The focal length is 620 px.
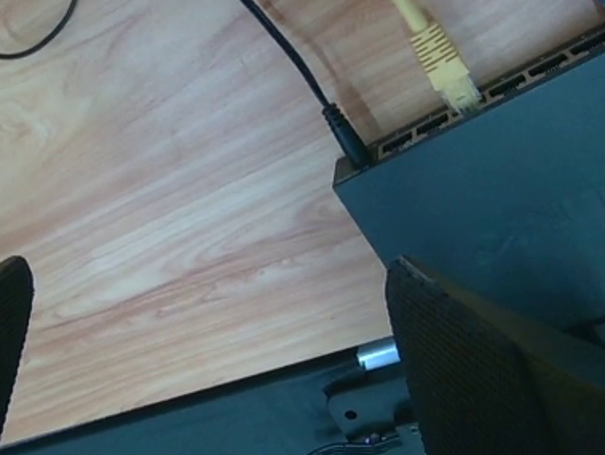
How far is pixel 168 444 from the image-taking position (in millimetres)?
368

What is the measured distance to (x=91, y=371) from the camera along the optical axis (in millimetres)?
349

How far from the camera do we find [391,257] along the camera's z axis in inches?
10.17

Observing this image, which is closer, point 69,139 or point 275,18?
point 275,18

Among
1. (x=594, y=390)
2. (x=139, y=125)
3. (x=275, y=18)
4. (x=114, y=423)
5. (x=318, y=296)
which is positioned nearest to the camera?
(x=594, y=390)

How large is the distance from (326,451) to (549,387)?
269 millimetres

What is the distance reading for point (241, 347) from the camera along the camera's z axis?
1.071 ft

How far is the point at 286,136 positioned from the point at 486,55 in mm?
83

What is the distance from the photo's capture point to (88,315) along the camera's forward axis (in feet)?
1.076

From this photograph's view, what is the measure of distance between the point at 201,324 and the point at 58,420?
134 mm

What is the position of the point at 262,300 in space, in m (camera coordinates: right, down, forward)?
(-0.020, 0.036, 0.309)

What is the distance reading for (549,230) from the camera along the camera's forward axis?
0.808 ft

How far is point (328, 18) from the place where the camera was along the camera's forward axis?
236 mm

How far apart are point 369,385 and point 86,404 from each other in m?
0.170

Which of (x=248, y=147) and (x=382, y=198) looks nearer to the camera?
(x=382, y=198)

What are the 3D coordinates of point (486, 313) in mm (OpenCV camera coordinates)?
(31, 14, 111)

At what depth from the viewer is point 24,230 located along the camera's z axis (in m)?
0.304

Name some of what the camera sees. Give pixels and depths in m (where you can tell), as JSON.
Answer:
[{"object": "yellow plug", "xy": [441, 64], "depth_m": 0.225}, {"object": "switch", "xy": [580, 182], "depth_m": 0.235}, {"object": "thin black cord", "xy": [348, 136]}]
